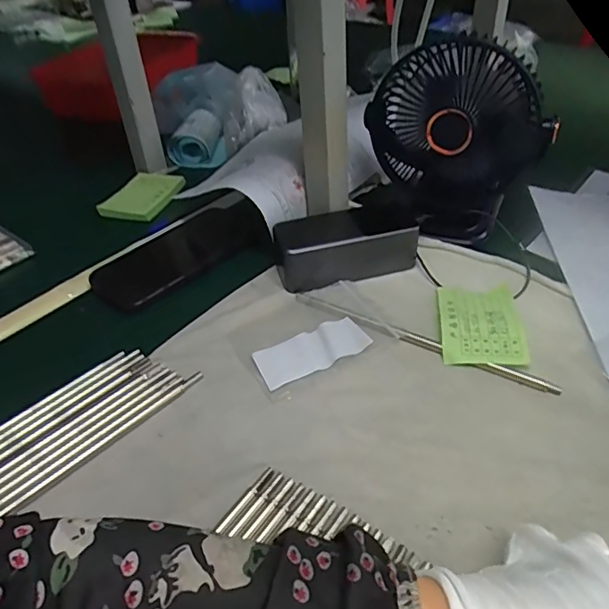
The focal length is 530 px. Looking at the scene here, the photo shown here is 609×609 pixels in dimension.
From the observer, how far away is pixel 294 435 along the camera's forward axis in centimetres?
37.7

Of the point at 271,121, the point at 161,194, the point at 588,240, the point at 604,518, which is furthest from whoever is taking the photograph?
the point at 271,121

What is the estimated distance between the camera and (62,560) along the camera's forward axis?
0.207 metres

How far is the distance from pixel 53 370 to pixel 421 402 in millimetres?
321

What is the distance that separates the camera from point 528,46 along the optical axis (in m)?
1.001

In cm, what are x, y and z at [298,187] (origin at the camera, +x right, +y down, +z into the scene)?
(-0.6, -11.7, 53.7)

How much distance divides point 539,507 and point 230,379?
23.3cm

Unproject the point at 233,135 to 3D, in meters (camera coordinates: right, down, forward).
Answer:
(-0.096, -0.228, 0.720)

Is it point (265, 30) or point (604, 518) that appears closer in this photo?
point (604, 518)

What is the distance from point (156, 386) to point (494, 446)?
0.253 m

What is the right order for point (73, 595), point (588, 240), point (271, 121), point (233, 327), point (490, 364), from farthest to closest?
1. point (271, 121)
2. point (588, 240)
3. point (233, 327)
4. point (490, 364)
5. point (73, 595)

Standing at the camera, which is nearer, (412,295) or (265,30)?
(412,295)

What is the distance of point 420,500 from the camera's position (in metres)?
0.332

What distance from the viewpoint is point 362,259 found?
1.650ft

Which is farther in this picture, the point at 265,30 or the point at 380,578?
the point at 265,30

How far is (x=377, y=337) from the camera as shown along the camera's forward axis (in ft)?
1.456

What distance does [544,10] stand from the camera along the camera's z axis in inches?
64.55

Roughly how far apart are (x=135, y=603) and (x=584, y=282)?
17.68 inches

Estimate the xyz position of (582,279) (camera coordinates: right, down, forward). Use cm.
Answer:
(25.6, -2.3, 49.0)

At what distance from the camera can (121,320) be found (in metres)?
0.507

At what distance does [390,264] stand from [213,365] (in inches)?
7.77

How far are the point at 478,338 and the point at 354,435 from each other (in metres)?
0.135

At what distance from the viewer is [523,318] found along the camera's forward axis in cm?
45.5
